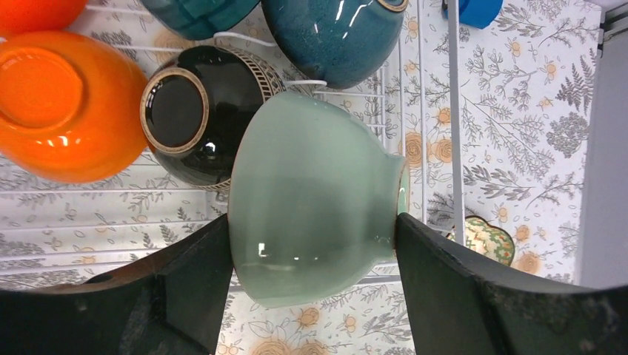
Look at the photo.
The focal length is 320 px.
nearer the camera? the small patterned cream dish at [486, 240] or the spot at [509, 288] The spot at [509, 288].
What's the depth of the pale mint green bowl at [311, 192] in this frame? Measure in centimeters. About 12.9 cm.
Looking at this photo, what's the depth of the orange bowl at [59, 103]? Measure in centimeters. About 20.6 cm.
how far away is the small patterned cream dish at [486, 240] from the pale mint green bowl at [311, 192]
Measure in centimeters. About 28.3 cm.
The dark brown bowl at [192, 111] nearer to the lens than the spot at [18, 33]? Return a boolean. True
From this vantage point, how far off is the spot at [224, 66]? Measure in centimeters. About 20.4 cm.
